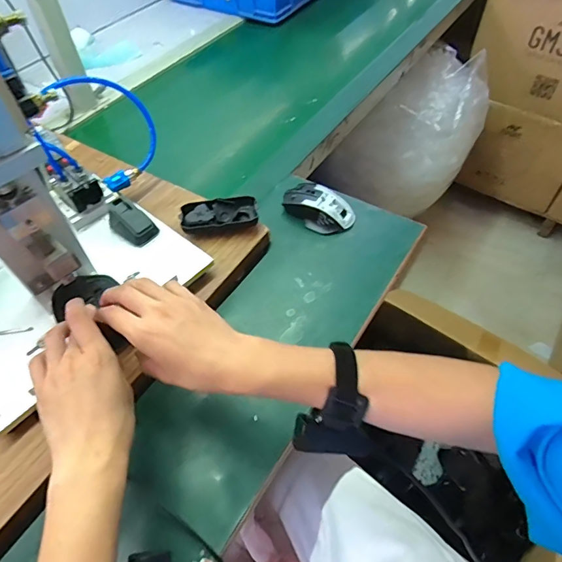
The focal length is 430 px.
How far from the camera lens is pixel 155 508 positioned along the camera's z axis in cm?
42.2

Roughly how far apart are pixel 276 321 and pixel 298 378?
19.8 cm

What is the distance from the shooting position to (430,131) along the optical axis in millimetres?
1094

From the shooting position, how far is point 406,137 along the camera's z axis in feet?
3.73

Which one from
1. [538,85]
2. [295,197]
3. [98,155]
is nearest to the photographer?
[295,197]

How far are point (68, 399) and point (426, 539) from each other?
0.45 metres

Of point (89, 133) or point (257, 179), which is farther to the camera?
point (89, 133)

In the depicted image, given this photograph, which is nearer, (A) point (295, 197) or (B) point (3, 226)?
(B) point (3, 226)

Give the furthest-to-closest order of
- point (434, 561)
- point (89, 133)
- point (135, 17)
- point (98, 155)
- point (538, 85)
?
point (538, 85), point (135, 17), point (89, 133), point (98, 155), point (434, 561)

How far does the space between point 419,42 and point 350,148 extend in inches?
11.67

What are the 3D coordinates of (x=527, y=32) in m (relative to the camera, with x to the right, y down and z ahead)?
(0.690, -0.695, 1.191)

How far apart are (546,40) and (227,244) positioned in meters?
1.18

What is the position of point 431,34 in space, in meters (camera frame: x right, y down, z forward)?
(0.376, -0.614, 1.063)

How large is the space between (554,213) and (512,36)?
692 mm

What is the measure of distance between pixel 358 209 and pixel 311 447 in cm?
38.9

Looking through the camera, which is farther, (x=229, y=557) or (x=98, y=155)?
(x=229, y=557)

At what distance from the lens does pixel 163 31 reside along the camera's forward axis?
1093 mm

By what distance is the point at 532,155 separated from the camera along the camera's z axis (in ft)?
4.89

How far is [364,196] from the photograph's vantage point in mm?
1265

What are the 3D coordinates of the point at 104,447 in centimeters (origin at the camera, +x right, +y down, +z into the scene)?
(-14.3, 13.4, 34.4)

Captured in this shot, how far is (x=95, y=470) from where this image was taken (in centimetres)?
33.1

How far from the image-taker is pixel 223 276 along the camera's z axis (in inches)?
22.73

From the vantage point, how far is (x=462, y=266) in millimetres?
1670
